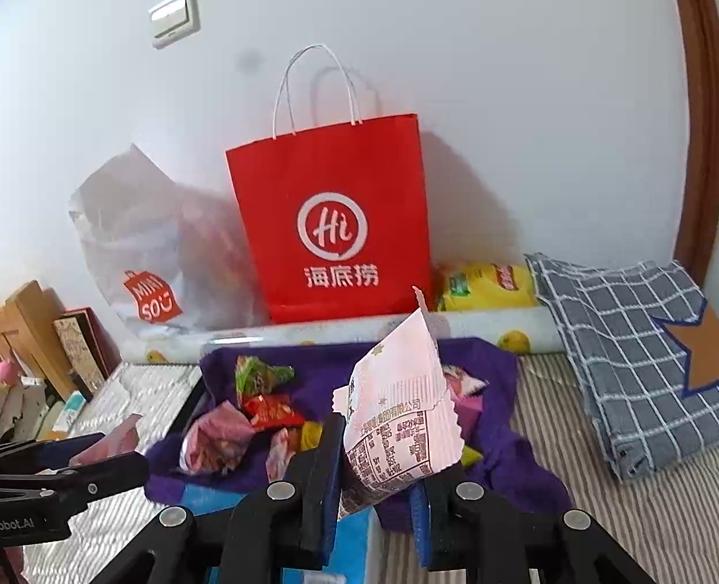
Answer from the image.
Question: i need the depth for the checked blue cloth at column 649, row 357
I need it in centimeters. Tell me briefly.
Answer: Depth: 29.9 centimeters.

Question: how far away is the pale pink snack packet at column 397, row 425 from the camera in this shot
I need it in centimeters. Answer in a sentence.
Answer: Its depth is about 7.7 centimeters.

Question: Is the point at column 440, row 563 located more distant from the camera compared to the point at column 402, row 372? Answer yes or no.
Answer: No.

Question: Between the checked blue cloth at column 649, row 357 and the pale pink snack packet at column 397, row 425, what's the distance in centimeters? Tell me briefly.
Answer: Estimated: 39.3 centimeters.

Question: Quick one: depth of the point at column 482, row 444 in centimeters? Answer in a sentence.
Answer: I'd estimate 26.0 centimeters.

Question: I want the one farther from the camera, the point at column 258, row 478 or the point at column 199, row 224. Answer in a sentence.
Answer: The point at column 199, row 224 is further away.

Question: What is the Euclidean distance between the point at column 440, row 563 and the point at column 258, row 478 in centimeters? Tell me briefly.
Answer: Straight line: 28.1 centimeters.

